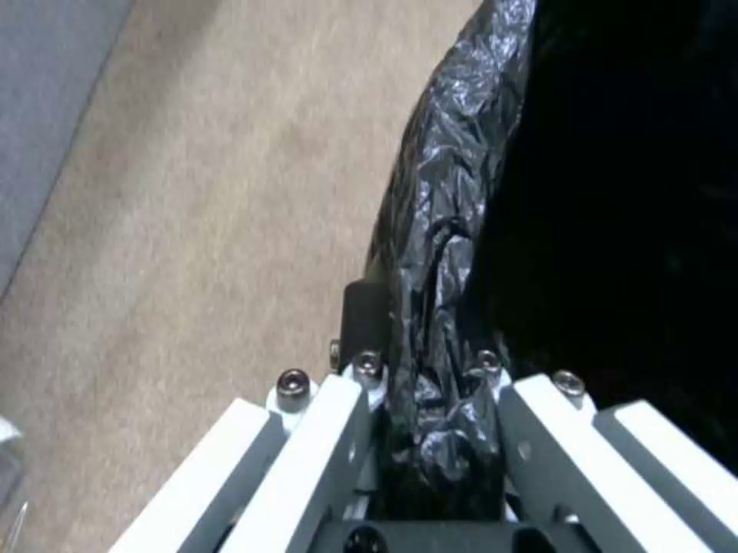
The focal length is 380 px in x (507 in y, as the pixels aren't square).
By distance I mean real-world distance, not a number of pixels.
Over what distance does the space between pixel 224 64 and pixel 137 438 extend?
0.32 meters

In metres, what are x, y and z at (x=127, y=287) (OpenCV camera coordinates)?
(-0.236, 0.009, 0.362)

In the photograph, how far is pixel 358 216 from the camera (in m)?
0.40

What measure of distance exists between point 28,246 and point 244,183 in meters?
0.21

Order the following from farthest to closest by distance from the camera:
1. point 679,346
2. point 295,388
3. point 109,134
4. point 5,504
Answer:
1. point 109,134
2. point 5,504
3. point 679,346
4. point 295,388

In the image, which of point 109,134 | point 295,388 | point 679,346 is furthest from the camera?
point 109,134

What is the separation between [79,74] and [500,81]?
453 millimetres

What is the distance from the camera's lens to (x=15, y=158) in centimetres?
33.8

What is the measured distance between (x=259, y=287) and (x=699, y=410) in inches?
13.27

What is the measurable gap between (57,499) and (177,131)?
0.932 feet

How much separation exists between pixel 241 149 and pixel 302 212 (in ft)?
0.29

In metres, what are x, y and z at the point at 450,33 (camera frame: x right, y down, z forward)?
(0.104, -0.233, 0.480)

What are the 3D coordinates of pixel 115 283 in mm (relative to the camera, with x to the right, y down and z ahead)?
(-248, 6, 362)

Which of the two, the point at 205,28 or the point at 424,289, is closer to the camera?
the point at 424,289

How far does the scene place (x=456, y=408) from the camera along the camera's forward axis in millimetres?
89

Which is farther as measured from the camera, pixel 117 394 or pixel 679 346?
pixel 117 394

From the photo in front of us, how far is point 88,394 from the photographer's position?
33.5 cm

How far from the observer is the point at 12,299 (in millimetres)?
349

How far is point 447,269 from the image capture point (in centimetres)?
10.2

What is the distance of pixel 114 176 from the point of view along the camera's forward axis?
0.39m

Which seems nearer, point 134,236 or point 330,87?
point 134,236

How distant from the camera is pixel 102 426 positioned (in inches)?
12.97

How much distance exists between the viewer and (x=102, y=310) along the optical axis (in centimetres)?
35.4
